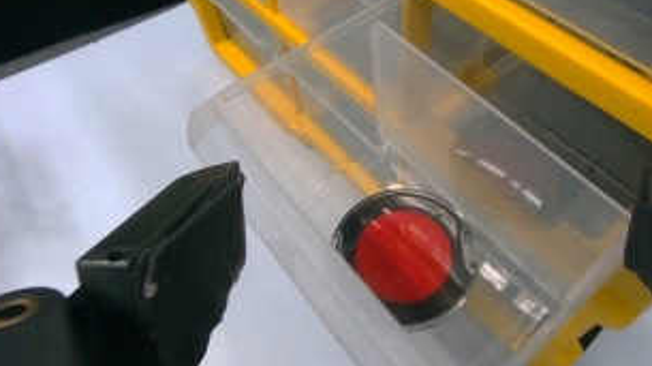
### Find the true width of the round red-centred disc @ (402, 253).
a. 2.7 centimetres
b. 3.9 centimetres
b.

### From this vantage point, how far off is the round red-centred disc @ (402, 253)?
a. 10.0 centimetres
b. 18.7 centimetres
b.

